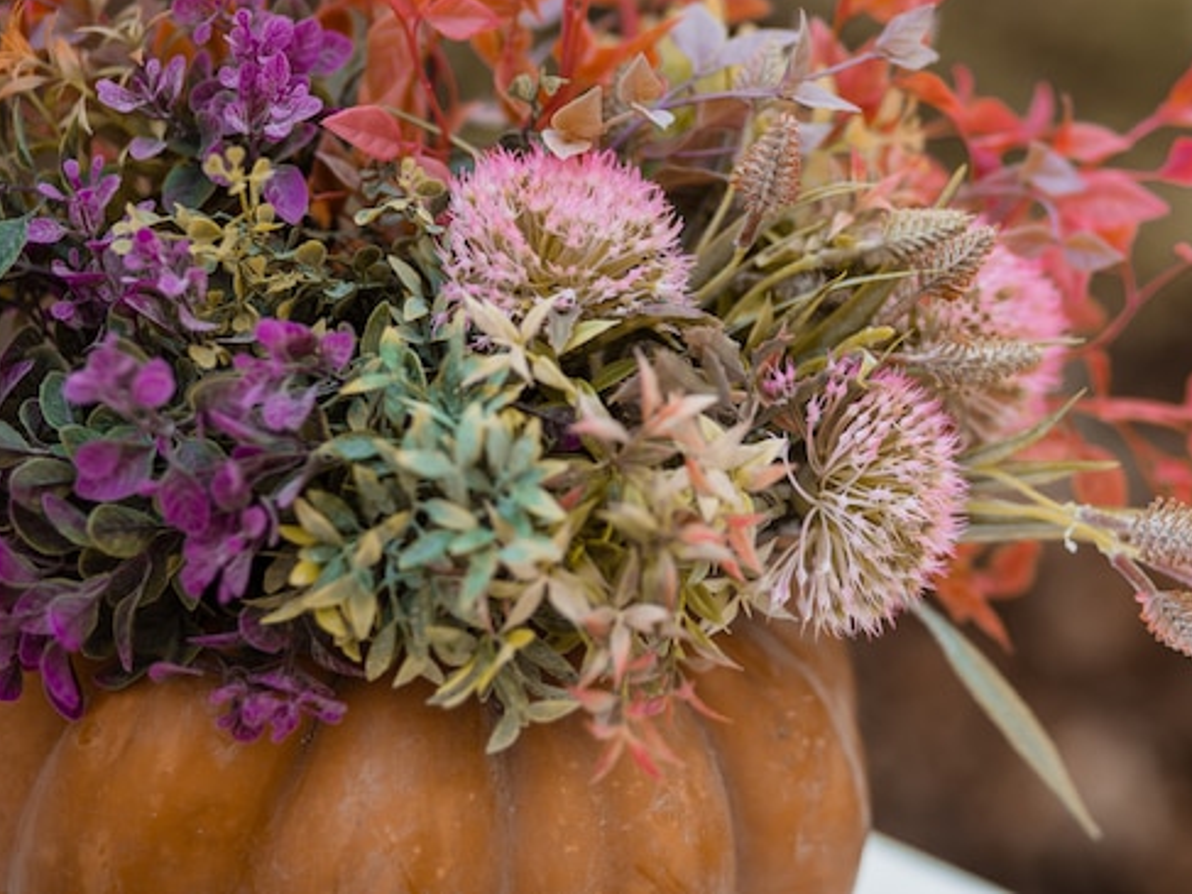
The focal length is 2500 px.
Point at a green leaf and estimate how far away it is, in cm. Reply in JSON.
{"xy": [1007, 713], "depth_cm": 54.6}
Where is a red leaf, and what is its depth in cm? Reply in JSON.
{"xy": [1110, 206], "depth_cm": 54.6}
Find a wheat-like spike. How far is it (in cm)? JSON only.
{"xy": [1171, 535], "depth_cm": 47.1}
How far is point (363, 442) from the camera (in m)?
0.43
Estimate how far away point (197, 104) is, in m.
0.47
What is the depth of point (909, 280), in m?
0.48
